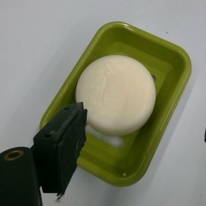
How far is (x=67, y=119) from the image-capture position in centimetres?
8.0

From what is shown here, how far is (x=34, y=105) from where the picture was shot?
20.3cm

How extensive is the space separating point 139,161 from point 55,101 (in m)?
0.083

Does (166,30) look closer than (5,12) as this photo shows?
Yes

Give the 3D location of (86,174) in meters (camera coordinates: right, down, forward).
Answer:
(-0.015, 0.066, 0.175)

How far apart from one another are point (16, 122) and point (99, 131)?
99mm

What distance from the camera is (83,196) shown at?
171 millimetres

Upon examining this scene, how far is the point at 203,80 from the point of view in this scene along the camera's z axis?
18.8 cm

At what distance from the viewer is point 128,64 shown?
148 millimetres

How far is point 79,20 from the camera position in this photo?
225mm

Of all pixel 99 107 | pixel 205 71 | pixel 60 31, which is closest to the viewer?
pixel 99 107

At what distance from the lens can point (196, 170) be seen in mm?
164

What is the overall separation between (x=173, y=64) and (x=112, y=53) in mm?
64

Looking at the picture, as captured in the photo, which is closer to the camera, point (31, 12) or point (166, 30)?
point (166, 30)

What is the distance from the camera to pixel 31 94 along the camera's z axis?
0.207 meters

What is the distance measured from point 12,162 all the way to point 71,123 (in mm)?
25

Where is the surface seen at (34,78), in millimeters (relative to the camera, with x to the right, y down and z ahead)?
(-72, -26, 212)
